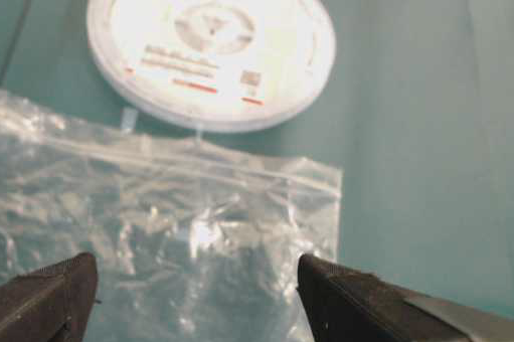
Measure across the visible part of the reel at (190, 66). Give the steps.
Actual span ≈ 16.0 cm
Opposite edges: (98, 66), (331, 66)
Apparent span = 331 − 98 = 233 px
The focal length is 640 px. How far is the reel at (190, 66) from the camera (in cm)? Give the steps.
Distance from the camera = focal length × actual span ÷ apparent span = 640 × 16.0 ÷ 233 = 43.9 cm
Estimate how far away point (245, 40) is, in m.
0.447
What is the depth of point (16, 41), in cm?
43.2
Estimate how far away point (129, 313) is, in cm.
34.1
